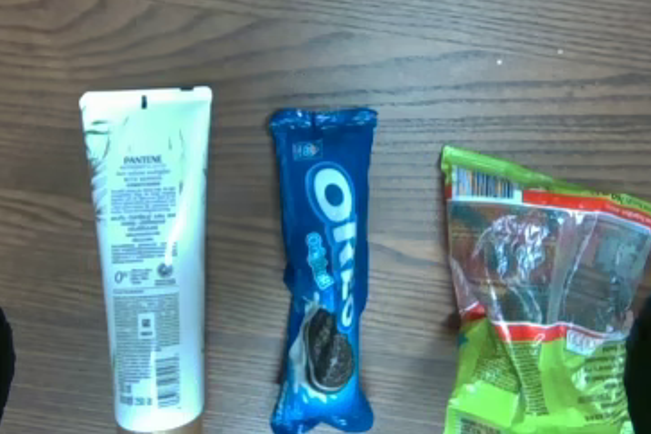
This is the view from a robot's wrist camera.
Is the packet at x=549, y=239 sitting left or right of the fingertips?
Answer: right
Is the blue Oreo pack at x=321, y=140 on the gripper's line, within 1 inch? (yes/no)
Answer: no
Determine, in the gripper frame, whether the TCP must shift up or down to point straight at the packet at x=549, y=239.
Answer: down
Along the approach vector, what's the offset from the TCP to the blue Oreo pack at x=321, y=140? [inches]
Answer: 8.8 inches
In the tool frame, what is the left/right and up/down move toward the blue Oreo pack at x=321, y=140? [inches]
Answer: right by 0.2 inches, then down by 3.0 inches
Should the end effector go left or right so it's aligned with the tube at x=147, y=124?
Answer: left
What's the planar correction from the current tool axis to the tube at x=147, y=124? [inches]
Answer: left by 3.8 inches, then down by 2.8 inches
